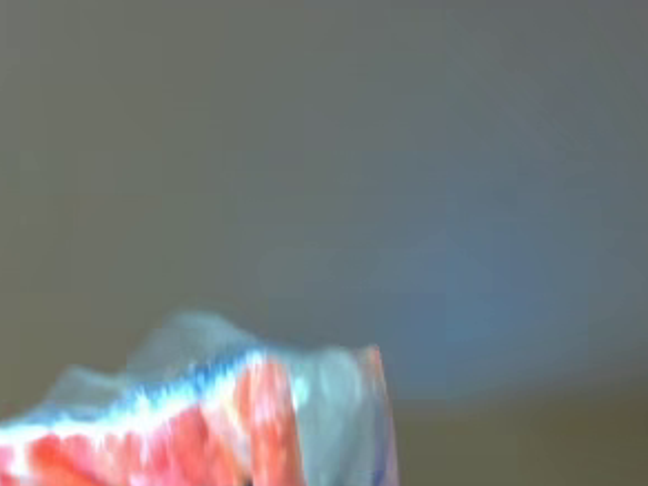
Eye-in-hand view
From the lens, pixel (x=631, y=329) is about 21.3 centimeters away.
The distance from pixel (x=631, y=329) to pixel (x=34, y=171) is 19.3 centimeters.
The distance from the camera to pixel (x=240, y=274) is 23.9 centimeters.
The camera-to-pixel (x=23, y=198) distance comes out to 24.3 centimeters.
